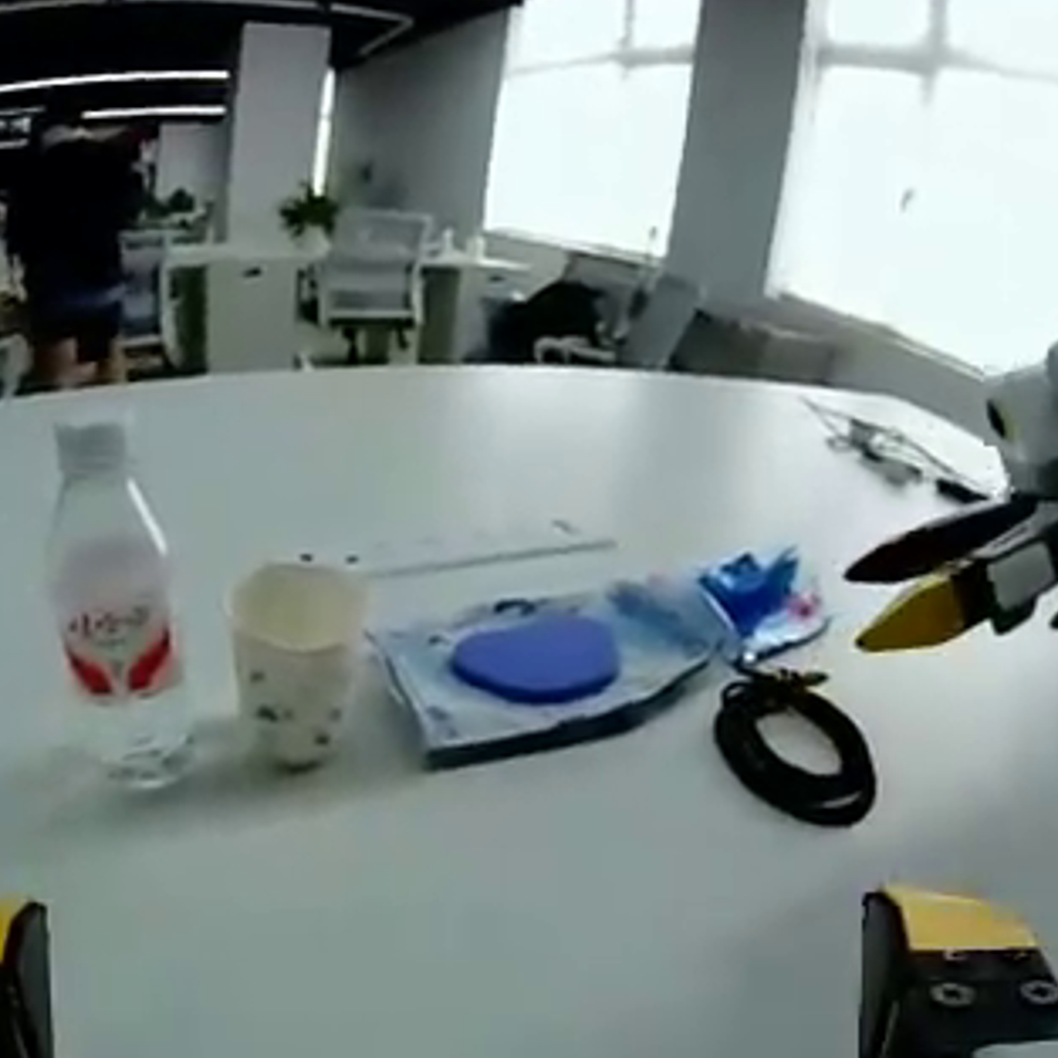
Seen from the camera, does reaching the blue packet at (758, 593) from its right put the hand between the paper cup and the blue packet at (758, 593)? No
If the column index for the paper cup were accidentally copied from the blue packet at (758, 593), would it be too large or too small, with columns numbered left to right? Too large
